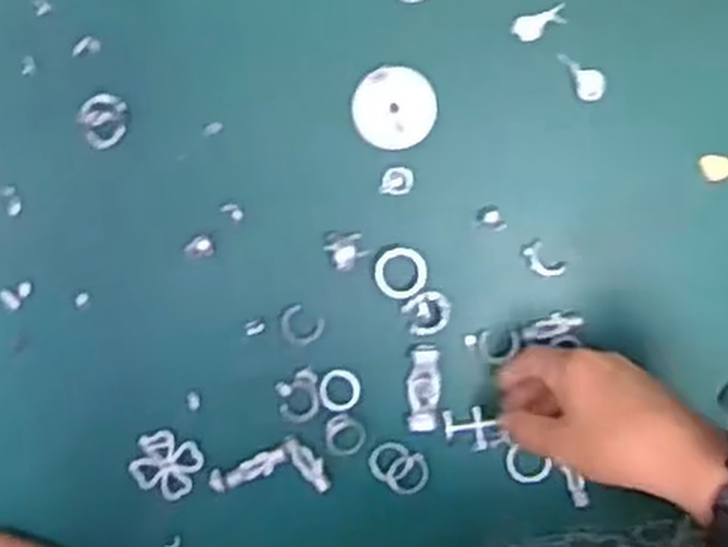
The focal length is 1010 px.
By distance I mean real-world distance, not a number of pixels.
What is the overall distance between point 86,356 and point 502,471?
23.5cm

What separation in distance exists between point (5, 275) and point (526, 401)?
285 mm

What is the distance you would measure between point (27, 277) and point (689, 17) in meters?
0.39

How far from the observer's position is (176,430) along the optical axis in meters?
0.55

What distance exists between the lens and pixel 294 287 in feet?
1.79

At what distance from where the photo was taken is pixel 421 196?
1.800 feet

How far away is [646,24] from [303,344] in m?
0.26

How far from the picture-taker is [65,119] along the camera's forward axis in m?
0.54

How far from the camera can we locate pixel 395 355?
21.67 inches

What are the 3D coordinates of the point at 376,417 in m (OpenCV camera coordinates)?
(0.007, 0.078, 0.554)

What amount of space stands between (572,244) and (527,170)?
0.05 m

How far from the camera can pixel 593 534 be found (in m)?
0.57

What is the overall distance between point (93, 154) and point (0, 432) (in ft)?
0.52

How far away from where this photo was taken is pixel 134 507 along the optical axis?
1.816 ft

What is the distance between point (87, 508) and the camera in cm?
55.5

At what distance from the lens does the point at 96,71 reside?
1.764ft

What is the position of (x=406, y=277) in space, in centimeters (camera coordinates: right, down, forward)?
(2.3, 0.2, 54.6)

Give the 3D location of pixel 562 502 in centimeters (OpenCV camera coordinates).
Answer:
(11.1, 12.8, 56.3)
